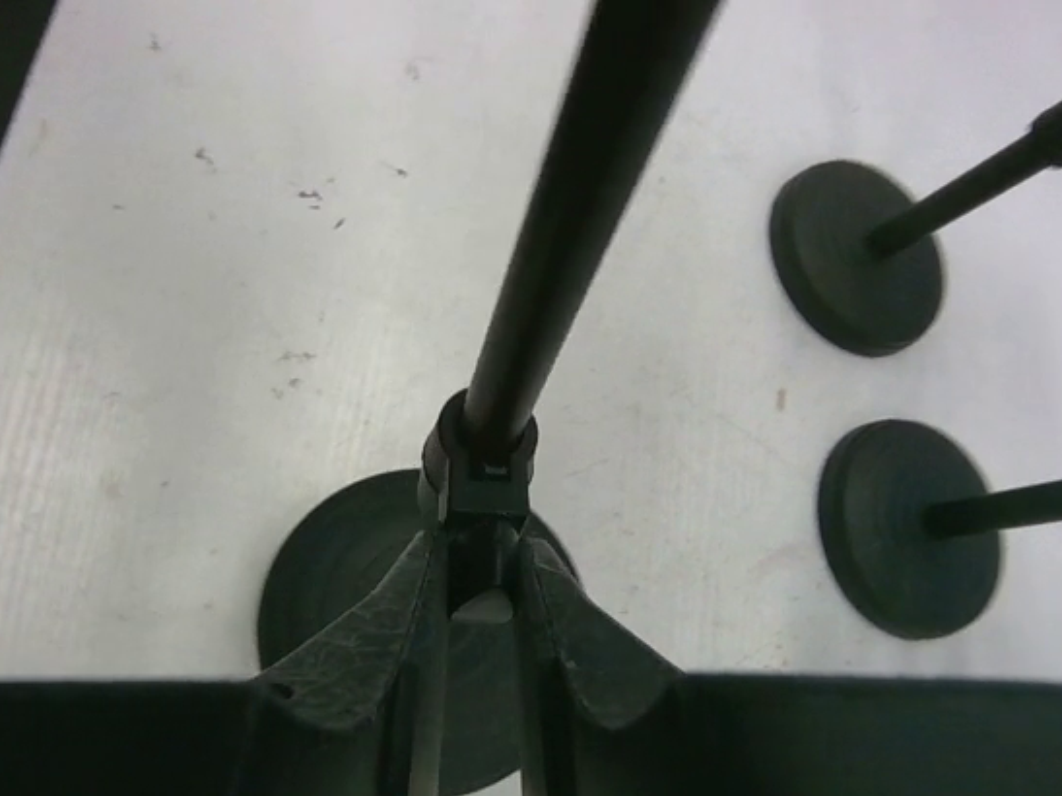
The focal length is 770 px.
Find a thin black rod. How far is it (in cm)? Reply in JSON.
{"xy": [641, 43], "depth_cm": 6.9}
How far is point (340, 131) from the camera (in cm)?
32.4
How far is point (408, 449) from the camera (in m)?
0.30
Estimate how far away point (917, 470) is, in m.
0.37
